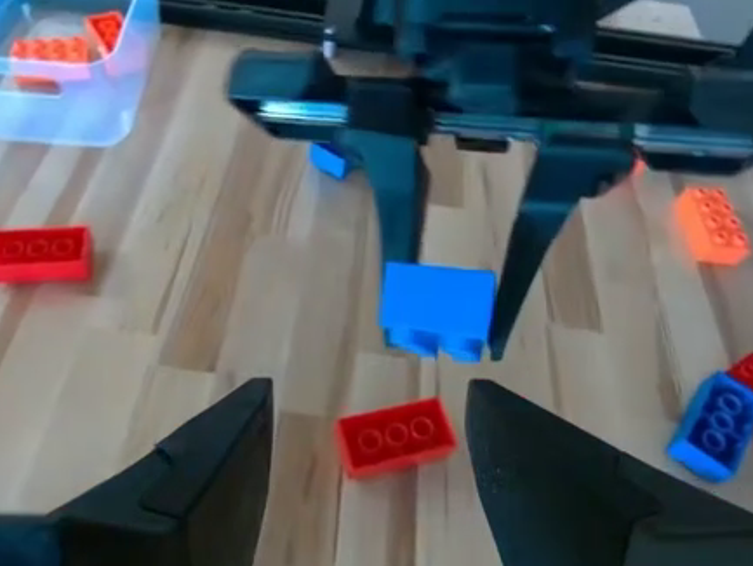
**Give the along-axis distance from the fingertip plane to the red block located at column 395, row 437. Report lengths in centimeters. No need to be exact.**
About 19cm.

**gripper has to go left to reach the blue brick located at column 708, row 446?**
no

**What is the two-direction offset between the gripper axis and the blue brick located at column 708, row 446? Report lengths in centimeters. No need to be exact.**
Shift 22cm right and 14cm down.

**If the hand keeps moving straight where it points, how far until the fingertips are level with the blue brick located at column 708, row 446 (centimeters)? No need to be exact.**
19cm in the pointing direction.

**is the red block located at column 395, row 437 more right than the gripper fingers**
yes

